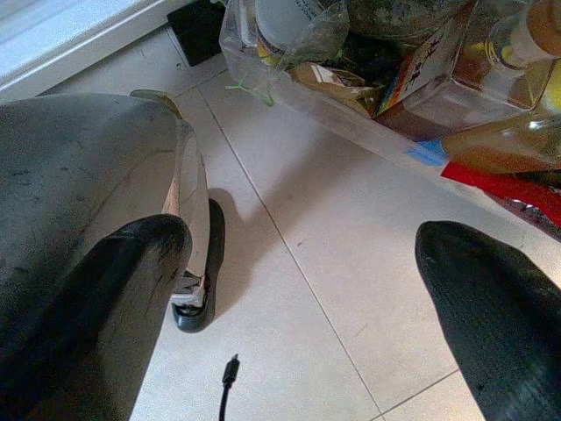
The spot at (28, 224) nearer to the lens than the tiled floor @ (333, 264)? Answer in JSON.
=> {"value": true}
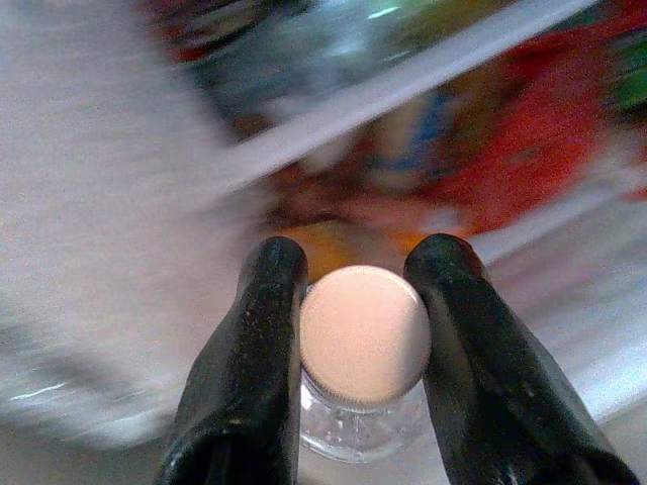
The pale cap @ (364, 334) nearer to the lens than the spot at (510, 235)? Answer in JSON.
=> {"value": true}
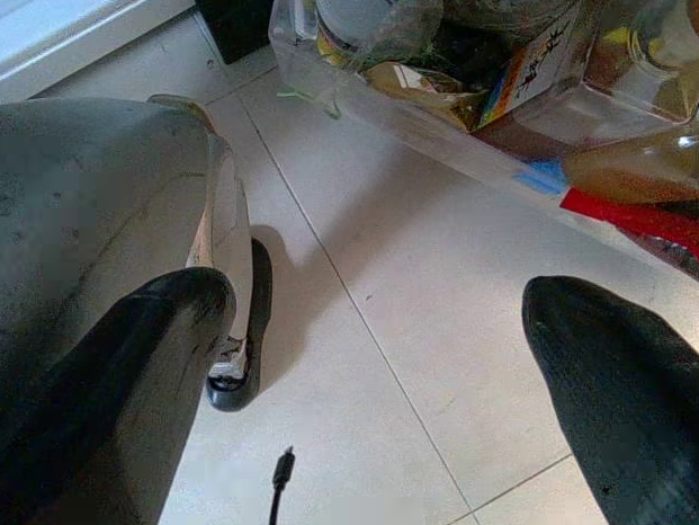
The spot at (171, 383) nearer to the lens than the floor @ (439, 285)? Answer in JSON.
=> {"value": true}
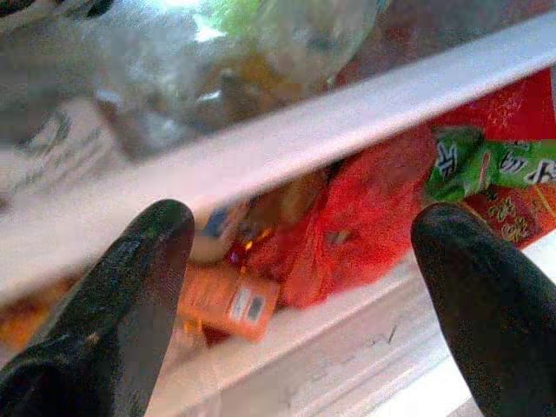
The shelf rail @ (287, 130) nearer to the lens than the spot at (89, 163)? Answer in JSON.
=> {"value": true}
